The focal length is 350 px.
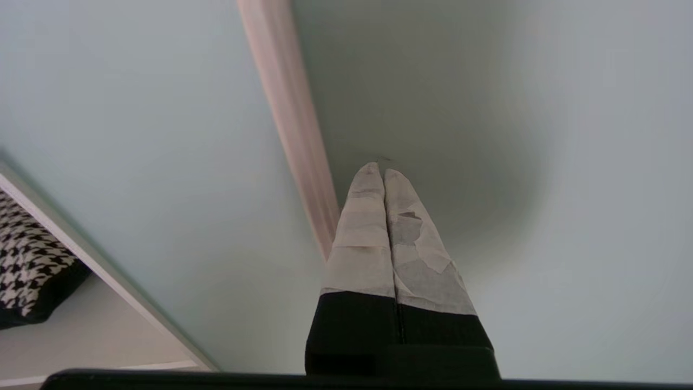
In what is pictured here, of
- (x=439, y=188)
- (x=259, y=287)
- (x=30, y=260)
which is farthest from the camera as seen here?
(x=30, y=260)

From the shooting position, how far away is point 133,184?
17.7cm

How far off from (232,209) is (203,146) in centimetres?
4.0

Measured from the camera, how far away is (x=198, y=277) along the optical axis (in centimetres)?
22.5

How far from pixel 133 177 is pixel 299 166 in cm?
8.4

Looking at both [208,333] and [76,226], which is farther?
[208,333]

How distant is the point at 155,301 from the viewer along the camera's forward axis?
24.7cm

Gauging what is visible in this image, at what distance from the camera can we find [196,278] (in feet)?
0.74

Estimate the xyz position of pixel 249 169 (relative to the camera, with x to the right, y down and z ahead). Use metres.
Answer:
(-0.047, -0.013, 0.168)

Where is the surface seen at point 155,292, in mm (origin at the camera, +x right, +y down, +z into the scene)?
(-131, 66, 239)

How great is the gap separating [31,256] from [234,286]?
39.9 cm

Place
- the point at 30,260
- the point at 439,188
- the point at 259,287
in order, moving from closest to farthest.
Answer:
the point at 439,188, the point at 259,287, the point at 30,260

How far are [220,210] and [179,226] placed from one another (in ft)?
0.10

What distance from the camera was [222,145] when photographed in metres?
0.16

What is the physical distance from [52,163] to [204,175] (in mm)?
71

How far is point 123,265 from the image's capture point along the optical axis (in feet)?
0.72

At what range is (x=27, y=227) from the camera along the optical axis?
488mm

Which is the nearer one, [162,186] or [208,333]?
[162,186]

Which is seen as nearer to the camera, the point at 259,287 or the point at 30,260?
the point at 259,287

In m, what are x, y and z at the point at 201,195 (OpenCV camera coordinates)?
(-0.075, 0.000, 0.181)

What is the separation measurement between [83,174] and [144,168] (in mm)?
31

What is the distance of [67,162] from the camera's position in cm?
16.4

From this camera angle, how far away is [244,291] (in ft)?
0.76
